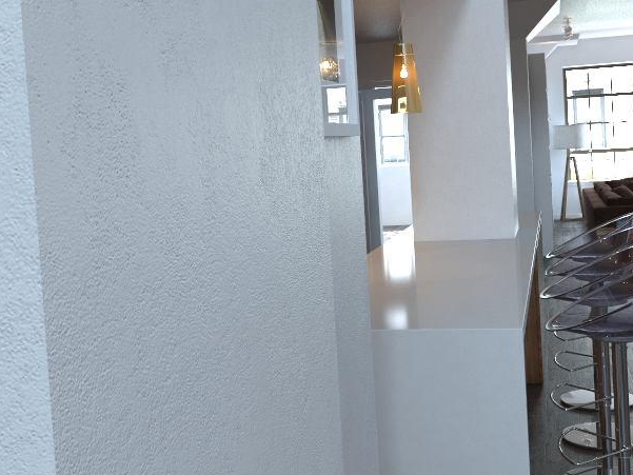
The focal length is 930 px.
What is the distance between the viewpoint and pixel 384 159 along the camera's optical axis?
32673 millimetres

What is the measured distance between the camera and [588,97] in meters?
15.8

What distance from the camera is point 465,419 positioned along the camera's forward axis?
9.94 ft

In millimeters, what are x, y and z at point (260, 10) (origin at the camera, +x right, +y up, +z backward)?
(-49, 201, -815)

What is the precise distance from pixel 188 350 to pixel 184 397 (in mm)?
31

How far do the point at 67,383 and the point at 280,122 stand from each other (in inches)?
17.2

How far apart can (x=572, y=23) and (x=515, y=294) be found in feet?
34.4

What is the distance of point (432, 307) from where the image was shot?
342 centimetres

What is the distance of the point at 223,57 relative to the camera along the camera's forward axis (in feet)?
2.36

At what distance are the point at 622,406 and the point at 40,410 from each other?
3.04 meters

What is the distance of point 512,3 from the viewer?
1001 cm

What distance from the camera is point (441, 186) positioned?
18.3ft

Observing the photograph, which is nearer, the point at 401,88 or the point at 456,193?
the point at 401,88

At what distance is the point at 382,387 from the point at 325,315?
213 centimetres

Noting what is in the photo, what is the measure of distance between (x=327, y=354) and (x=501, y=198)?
4.65m

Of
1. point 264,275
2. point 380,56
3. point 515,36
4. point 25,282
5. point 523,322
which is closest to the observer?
point 25,282

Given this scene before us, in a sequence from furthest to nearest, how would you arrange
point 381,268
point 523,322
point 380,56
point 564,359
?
point 380,56, point 564,359, point 381,268, point 523,322

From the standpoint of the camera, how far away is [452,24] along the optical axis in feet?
18.0

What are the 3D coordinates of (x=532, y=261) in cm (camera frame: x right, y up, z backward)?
(103, -11, -447)

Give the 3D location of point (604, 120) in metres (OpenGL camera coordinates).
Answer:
(4.88, 1.99, -15.82)

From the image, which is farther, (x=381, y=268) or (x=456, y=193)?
(x=456, y=193)

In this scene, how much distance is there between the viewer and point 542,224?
11.2 metres

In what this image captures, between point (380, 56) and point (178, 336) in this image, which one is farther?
point (380, 56)
